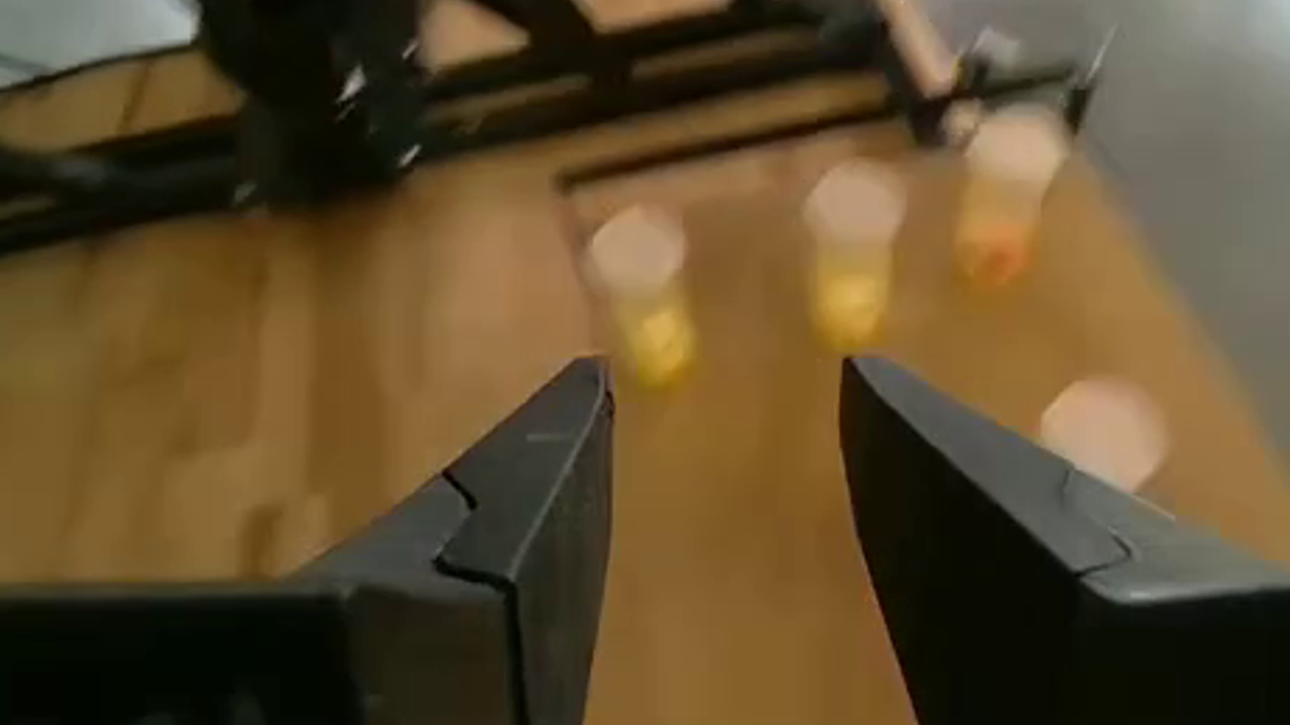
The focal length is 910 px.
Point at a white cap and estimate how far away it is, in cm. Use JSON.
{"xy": [857, 194], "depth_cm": 27.2}
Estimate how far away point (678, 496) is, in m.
0.28
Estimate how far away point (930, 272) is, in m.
0.32
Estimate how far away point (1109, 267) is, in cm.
31.4
